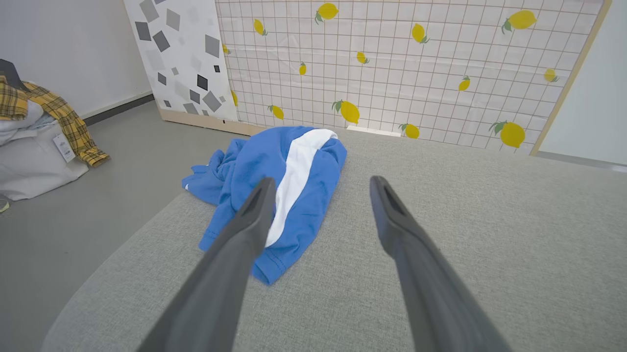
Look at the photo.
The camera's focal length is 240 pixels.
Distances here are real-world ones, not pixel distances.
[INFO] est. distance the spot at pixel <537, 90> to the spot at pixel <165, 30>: 147.8 centimetres
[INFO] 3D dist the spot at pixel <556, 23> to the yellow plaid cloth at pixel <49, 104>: 175.4 centimetres
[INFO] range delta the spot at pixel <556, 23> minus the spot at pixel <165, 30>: -44.1 centimetres
